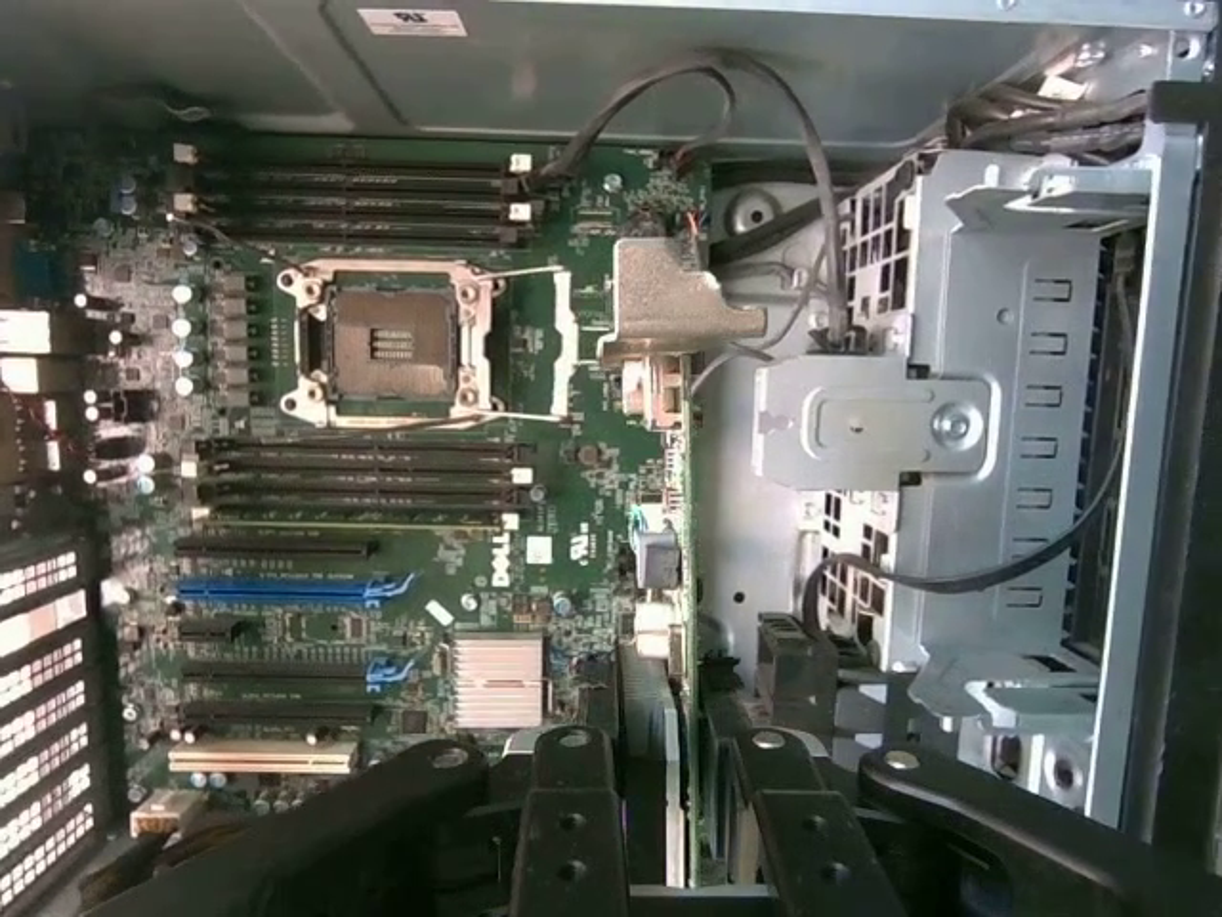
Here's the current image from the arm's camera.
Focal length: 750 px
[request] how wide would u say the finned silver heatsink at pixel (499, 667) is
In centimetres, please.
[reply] 4.2
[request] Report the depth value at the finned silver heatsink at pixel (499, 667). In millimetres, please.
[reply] 355
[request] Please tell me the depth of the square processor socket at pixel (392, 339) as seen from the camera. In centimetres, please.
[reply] 34.2
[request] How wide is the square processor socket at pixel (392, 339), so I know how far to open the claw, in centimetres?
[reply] 5.6
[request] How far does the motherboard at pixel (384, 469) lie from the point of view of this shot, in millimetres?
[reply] 348
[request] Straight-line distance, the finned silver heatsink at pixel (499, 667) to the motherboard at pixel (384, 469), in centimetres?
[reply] 10.8
